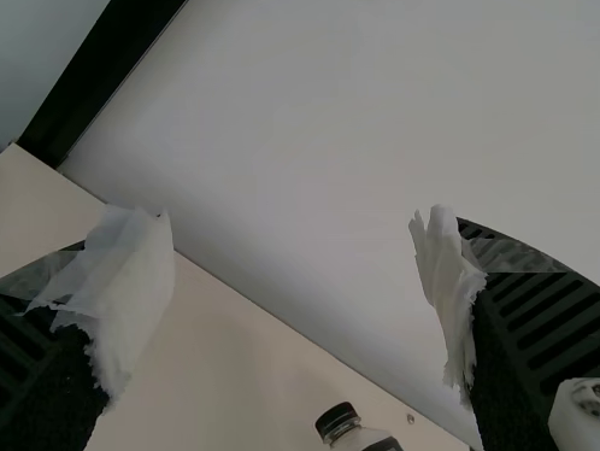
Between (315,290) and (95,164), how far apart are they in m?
0.296

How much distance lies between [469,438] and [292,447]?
16.00 inches

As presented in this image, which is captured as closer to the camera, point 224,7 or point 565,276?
point 565,276

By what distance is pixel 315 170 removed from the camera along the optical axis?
19.20 inches

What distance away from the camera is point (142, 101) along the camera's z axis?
466mm

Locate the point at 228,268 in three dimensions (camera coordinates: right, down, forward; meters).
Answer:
(-0.090, 0.054, 0.603)

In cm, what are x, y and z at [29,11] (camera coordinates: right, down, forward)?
(-23.8, -18.8, 42.5)

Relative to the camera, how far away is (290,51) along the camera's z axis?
1.341 ft

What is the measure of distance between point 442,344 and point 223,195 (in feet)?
1.180

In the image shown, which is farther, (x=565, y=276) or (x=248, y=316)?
(x=248, y=316)

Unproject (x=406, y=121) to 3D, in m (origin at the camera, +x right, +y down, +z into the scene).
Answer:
(0.100, -0.097, 0.435)

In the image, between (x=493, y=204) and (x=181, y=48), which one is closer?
(x=181, y=48)

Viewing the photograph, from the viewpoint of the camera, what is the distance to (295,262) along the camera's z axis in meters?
0.578

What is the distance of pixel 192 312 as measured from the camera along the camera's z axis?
0.515 m

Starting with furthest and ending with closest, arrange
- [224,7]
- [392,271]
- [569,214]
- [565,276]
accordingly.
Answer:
[392,271], [569,214], [224,7], [565,276]

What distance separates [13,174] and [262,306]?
0.324 m

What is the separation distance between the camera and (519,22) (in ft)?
1.192

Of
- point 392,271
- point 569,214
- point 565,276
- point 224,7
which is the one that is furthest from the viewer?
point 392,271

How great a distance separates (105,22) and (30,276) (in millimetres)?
336

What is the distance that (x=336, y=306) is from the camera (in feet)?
2.037

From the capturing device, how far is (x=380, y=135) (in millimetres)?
448

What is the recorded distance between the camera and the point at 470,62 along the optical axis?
1.279 feet

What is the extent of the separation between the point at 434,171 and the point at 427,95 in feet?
0.270
